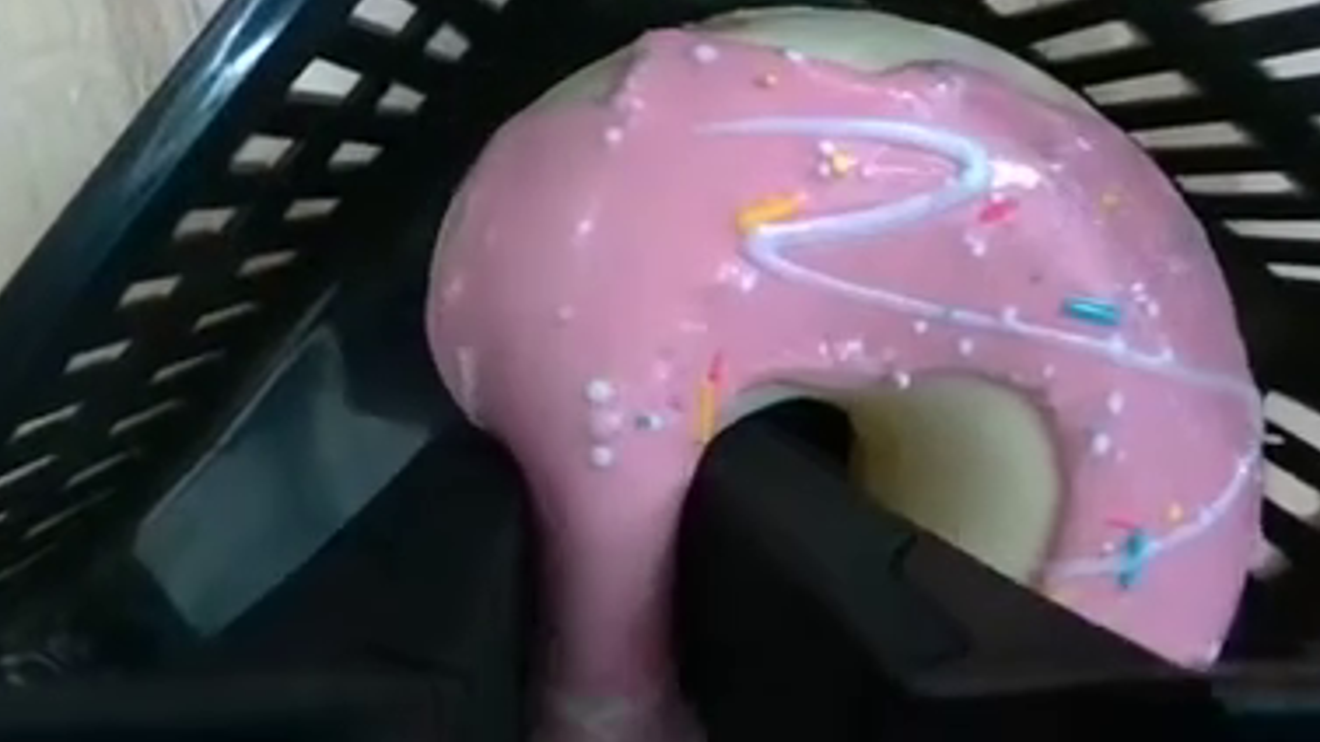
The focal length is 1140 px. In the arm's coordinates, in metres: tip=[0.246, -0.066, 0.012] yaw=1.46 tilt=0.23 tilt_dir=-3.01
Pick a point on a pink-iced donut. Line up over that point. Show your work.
Pink-iced donut: pixel (929, 299)
Going straight down, the gripper lands at: (616, 446)
Error right in the image: about 0.023 m
Error up in the image: about 0.018 m
Image right, in the arm's axes = (cos(yaw), sin(yaw)) = (cos(1.46), sin(1.46)) = (0.111, 0.994)
Image up, in the arm's axes = (-sin(yaw), cos(yaw)) = (-0.994, 0.111)
Move = error right * image right + error up * image up = 0.023 * (0.111, 0.994) + 0.018 * (-0.994, 0.111) = (-0.015, 0.025) m
New position = tip + move = (0.246, -0.066) + (-0.015, 0.025) = (0.231, -0.041) m
Length of the move = sqrt((-0.015)^2 + 0.025^2) = 0.029 m
Lined up already (within 0.02 m)? 0.029 >= 0.02, so no
